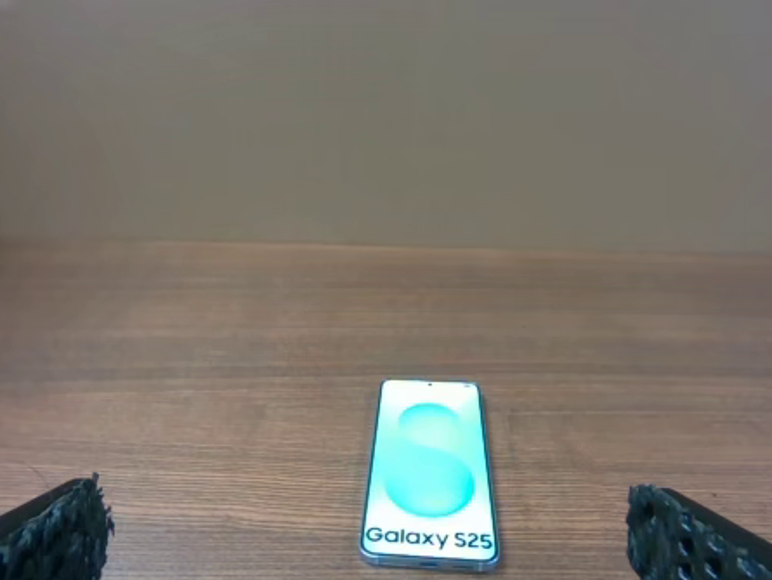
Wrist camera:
Q1. I'm trying to aim at the phone at (431, 520) — tell me the sideways and up/down shift.
A1. The move is 0.028 m to the right and 0.154 m down.

Q2. After a 0.098 m push forward along its pointing axis, is the end effector still shy of the phone at (431, 520)? (Y/N)
A2. Y

